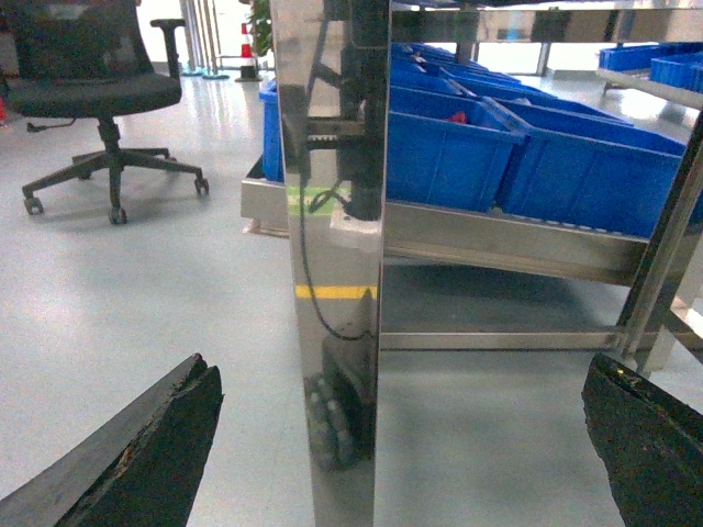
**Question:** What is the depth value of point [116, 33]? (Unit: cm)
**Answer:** Around 165.5 centimeters.

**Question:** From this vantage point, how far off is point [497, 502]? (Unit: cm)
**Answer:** Depth: 67.5 centimeters.

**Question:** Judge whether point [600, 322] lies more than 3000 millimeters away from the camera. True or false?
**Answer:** false

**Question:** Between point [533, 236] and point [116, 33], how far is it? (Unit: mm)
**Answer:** Estimated: 1705 millimeters.

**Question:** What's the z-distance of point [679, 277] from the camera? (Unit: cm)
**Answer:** It's 76.1 centimeters away.

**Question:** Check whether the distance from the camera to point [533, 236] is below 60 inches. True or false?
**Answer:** true

